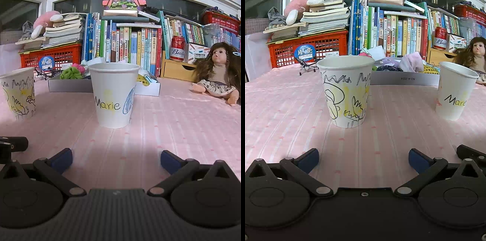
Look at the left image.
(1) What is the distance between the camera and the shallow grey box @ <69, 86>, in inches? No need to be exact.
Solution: 13 inches
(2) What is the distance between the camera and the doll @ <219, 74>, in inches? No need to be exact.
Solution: 15 inches
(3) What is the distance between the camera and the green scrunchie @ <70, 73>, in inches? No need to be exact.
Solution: 14 inches
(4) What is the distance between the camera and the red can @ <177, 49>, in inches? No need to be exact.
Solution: 20 inches
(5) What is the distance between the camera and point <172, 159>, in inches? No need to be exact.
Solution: 5 inches
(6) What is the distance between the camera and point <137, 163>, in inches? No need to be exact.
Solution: 6 inches
